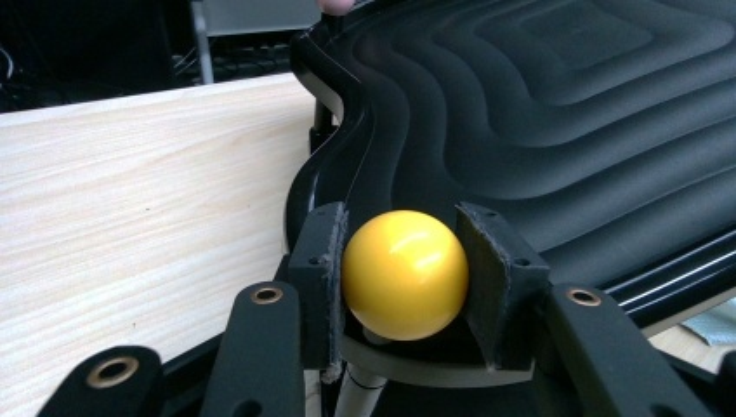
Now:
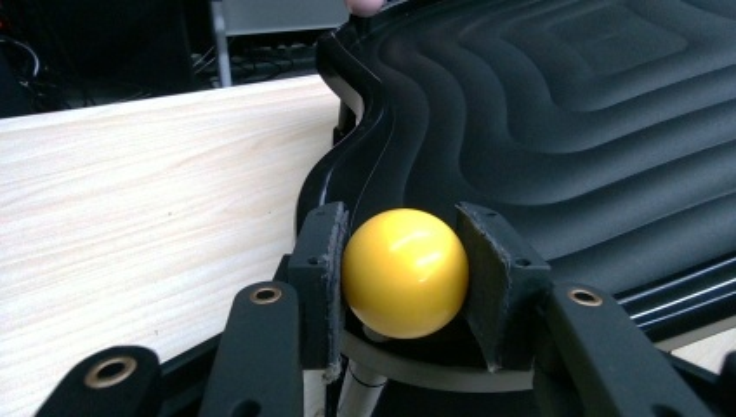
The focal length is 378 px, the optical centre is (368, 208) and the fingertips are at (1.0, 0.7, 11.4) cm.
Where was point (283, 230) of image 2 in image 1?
[262, 223]
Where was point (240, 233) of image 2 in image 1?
[219, 227]
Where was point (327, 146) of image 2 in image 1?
[305, 142]
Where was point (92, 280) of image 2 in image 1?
[69, 275]
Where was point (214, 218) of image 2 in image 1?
[192, 212]
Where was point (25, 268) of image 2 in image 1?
out of view
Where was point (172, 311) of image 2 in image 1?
[150, 304]
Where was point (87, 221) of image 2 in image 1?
[63, 218]
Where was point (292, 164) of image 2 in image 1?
[271, 159]
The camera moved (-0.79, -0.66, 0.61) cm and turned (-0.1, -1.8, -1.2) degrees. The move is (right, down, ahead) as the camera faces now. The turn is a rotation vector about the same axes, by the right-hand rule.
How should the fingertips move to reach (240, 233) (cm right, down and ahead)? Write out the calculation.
In image 1: (219, 227)
Lens distortion: small
Corrected for the turn = (219, 227) rotated by (0.1, 1.8, 1.2) degrees = (232, 223)
Disparity in y = 223 - 233 = -10 px
Pixels from centre = 223 - 208 = 15 px
Depth = (focal length * move down - pixels from centre * move ahead) / disparity = (378 * (-0.66) - 15 * 0.61) / (-10) = (-249.48 - 9.15) / (-10) = -258.63 / (-10) = 25.9 cm
Right of the camera = (x - centre x) * depth / focal length = (240 - 368) * 25.9 / 378 = -8.8 cm
Down from the camera = (y - centre y) * depth / focal length = (233 - 208) * 25.9 / 378 = 1.7 cm
Offset = (right, down, depth) - fingertips = (-8.8, 1.7, 25.9) - (1.0, 0.7, 11.4) = (-9.8, 1.0, 14.5) cm
Between the fingers? no
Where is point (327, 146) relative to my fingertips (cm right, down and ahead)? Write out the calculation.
In image 1: (305, 142)
Lens distortion: small
Corrected for the turn = (305, 142) rotated by (0.1, 1.8, 1.2) degrees = (319, 140)
Disparity in x = 319 - 327 = -8 px, too small to triangulate
Depth by eye ~ 34.9 cm
Right of the camera = (x - centre x) * depth / focal length = (327 - 368) * 34.9 / 378 = -3.8 cm
Down from the camera = (y - centre y) * depth / focal length = (146 - 208) * 34.9 / 378 = -5.7 cm
Offset = (right, down, depth) - fingertips = (-3.8, -5.7, 34.9) - (1.0, 0.7, 11.4) = (-4.8, -6.4, 23.5) cm
Between the fingers? no
